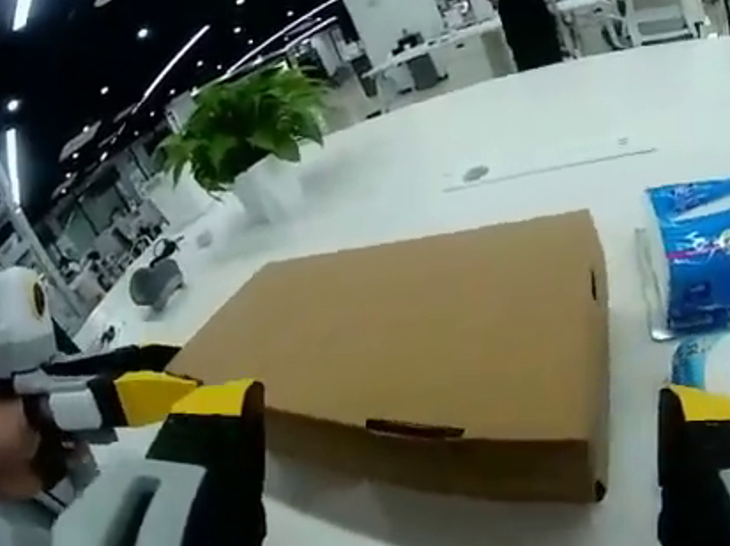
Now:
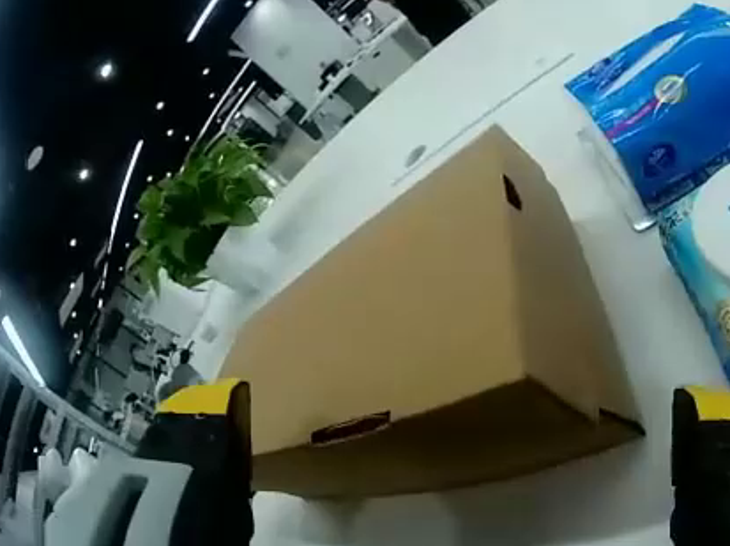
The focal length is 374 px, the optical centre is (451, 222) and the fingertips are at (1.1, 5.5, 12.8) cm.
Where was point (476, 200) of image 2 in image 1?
[558, 273]
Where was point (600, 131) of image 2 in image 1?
[661, 245]
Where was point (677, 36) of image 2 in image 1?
out of view
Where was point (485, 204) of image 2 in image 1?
[567, 282]
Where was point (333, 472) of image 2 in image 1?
[340, 449]
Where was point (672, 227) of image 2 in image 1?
[689, 354]
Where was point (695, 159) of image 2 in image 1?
[723, 302]
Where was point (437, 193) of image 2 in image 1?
[517, 244]
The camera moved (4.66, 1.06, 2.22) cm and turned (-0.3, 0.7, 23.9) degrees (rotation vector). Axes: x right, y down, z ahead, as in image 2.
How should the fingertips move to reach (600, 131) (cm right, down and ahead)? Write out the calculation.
Same point in image 1: (661, 245)
Lens distortion: too large to triangulate
Depth by eye ≈ 19.7 cm
Right of the camera ≈ 8.5 cm
Down from the camera ≈ -5.2 cm
Offset = (right, down, depth) − fingertips = (8.5, -5.2, 19.7) − (1.1, 5.5, 12.8) = (7.4, -10.7, 6.9) cm
Between the fingers? no
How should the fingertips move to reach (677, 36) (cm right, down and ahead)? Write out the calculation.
Same point in image 1: out of view, so can't triangulate
Depth by eye ≈ 18.1 cm
Right of the camera ≈ 14.2 cm
Down from the camera ≈ -11.7 cm
Offset = (right, down, depth) − fingertips = (14.2, -11.7, 18.1) − (1.1, 5.5, 12.8) = (13.1, -17.2, 5.3) cm
Between the fingers? no
